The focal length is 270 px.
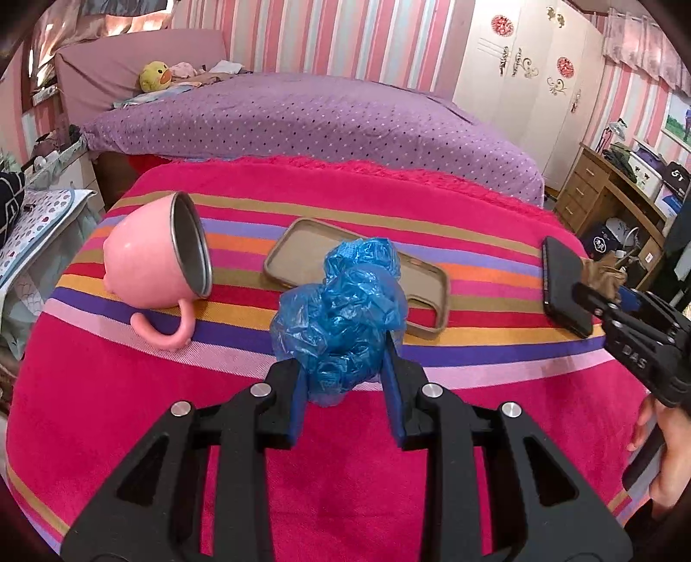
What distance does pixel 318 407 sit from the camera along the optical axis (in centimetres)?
14.2

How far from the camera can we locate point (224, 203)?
0.811ft

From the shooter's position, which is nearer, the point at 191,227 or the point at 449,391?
the point at 449,391

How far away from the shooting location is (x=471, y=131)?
2.825 ft

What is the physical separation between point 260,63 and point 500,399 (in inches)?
118.49

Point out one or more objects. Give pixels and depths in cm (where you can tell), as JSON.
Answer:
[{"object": "tan phone case", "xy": [302, 255], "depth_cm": 21.7}, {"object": "striped pink cloth", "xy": [130, 411]}, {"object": "pink mug", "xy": [156, 264], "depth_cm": 12.8}, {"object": "crumpled blue plastic bag", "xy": [341, 303], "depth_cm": 10.6}, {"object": "brown wad", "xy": [603, 273]}]

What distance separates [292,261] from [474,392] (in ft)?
0.557

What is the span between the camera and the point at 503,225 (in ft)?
0.972

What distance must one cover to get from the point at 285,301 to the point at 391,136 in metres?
0.809

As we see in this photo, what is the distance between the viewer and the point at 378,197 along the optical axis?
0.929ft

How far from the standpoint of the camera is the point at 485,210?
30.3 cm

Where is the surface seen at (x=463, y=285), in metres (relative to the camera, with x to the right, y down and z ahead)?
(0.108, 0.009, 0.228)

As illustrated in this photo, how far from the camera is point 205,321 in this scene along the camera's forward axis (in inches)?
6.57

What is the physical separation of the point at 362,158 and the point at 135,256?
2.646 feet

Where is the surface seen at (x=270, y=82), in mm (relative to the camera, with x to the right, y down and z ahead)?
(-417, -1074, 1165)

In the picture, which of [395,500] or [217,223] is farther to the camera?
[217,223]

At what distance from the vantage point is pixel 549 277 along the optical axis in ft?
0.783

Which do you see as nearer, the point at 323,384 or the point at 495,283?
the point at 323,384
